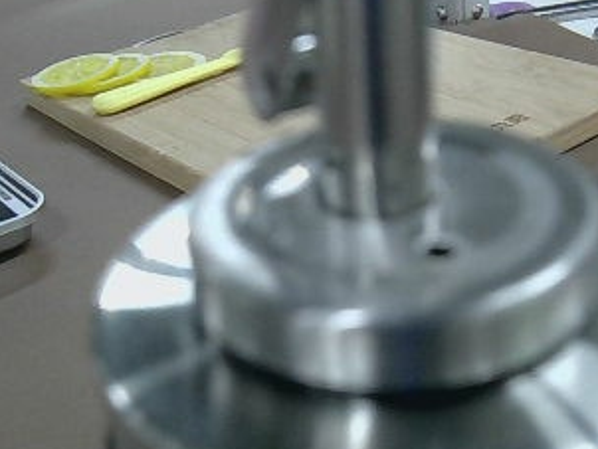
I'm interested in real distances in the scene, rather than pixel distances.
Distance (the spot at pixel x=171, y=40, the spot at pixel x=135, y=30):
4.4 inches
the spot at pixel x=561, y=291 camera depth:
9.5 inches
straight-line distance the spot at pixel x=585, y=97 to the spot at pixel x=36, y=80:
13.5 inches
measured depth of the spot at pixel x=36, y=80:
24.0 inches
